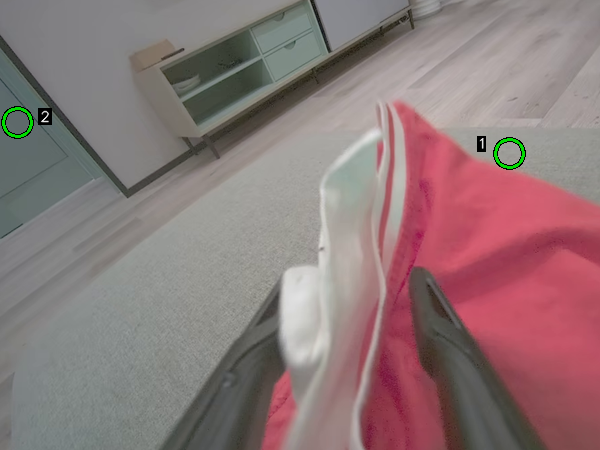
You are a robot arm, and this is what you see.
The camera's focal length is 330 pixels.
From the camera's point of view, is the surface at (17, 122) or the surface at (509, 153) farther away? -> The surface at (17, 122)
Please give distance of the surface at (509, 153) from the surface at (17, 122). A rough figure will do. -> About 3.1 meters
